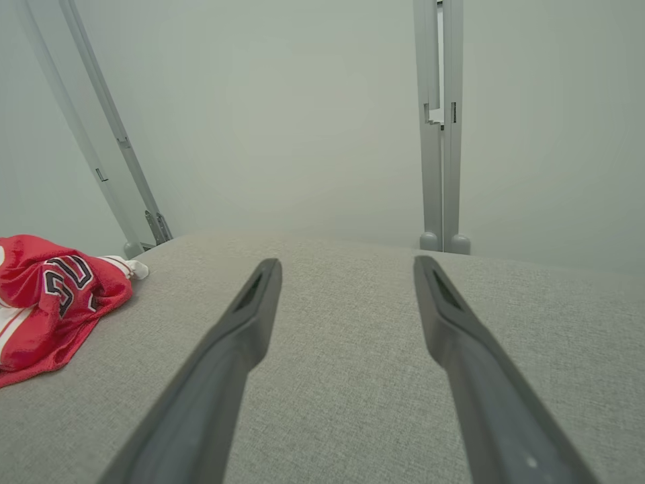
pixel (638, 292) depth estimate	0.29 m
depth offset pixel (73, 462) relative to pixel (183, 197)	-0.89 m
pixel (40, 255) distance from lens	0.39 m
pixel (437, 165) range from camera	0.65 m
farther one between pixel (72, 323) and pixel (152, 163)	pixel (152, 163)
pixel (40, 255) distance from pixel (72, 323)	0.09 m
